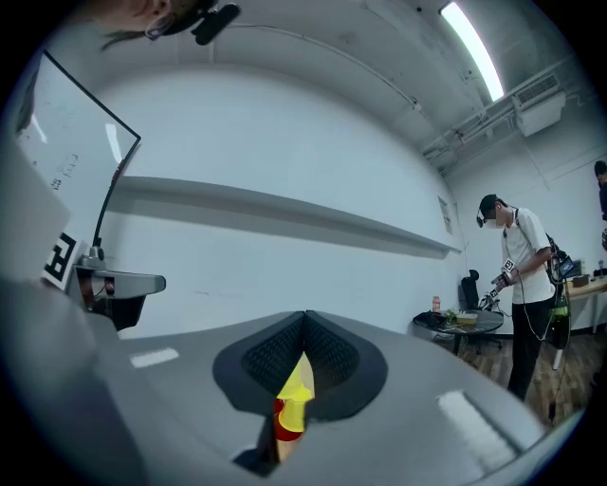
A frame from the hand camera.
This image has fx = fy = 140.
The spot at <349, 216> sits 33.8 inches from the camera.
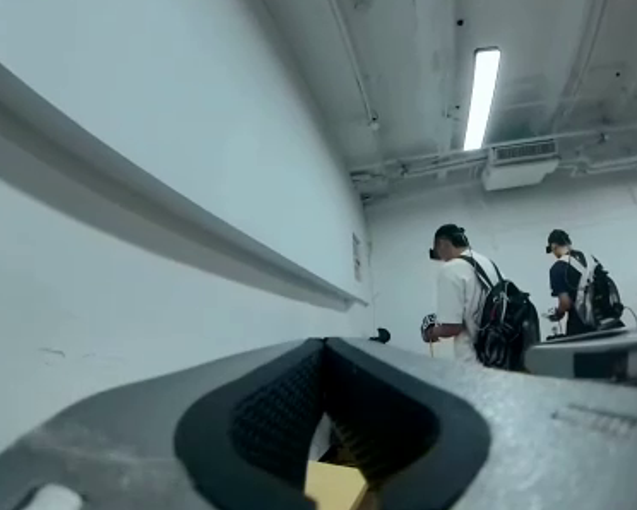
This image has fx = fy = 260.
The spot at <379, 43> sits 66.8 inches from the camera.
